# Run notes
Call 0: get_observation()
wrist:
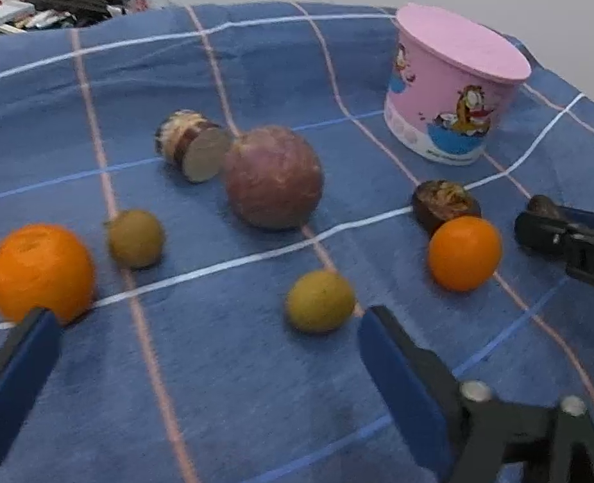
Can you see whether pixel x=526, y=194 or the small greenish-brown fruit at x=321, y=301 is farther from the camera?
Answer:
pixel x=526, y=194
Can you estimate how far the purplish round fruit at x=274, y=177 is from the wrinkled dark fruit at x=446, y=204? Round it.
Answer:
0.10 m
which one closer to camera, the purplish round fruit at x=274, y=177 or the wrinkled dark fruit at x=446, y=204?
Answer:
the purplish round fruit
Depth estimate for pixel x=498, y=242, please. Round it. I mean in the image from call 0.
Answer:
0.18 m
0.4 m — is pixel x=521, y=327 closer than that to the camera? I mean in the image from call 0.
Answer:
yes
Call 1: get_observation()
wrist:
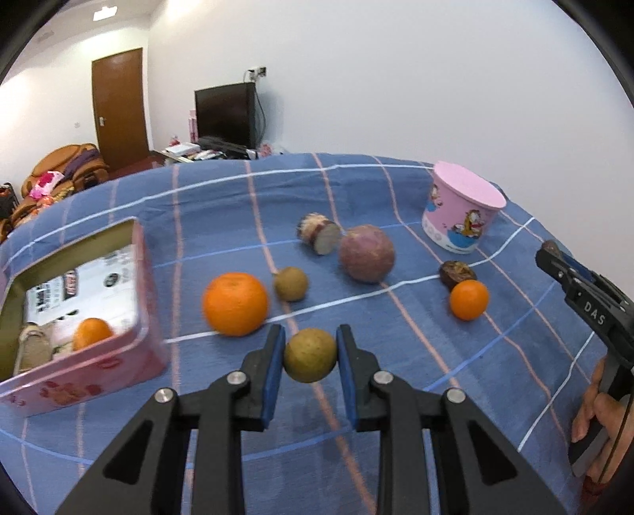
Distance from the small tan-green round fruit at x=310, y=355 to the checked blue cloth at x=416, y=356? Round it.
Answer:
0.10 m
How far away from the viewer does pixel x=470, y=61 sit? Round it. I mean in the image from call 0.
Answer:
0.20 m
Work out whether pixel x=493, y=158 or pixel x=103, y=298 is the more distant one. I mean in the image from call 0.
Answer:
pixel x=493, y=158
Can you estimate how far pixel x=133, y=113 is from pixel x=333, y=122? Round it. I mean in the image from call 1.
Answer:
3.68 m
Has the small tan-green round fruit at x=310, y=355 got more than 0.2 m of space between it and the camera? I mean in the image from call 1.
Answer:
no
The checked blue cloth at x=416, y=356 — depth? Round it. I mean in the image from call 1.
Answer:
0.16 m
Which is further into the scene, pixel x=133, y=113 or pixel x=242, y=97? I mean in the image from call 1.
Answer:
pixel x=133, y=113
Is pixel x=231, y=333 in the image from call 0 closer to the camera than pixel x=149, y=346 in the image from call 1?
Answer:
no
